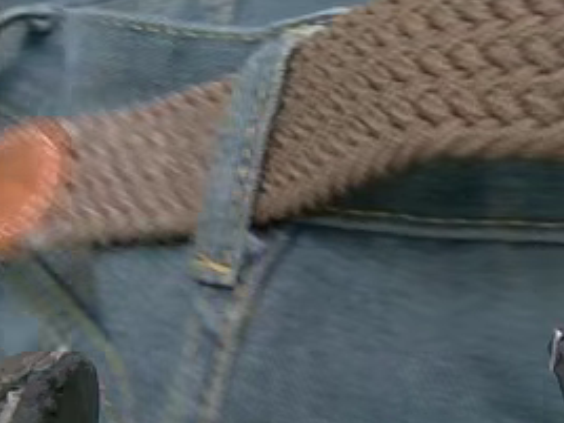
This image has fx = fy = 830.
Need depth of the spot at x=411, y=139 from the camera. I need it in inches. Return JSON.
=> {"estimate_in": 6.0}
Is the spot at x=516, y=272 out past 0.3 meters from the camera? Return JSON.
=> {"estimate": false}
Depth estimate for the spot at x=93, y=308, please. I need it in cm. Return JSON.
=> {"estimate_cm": 20.9}
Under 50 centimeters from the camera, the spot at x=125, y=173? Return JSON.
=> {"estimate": true}
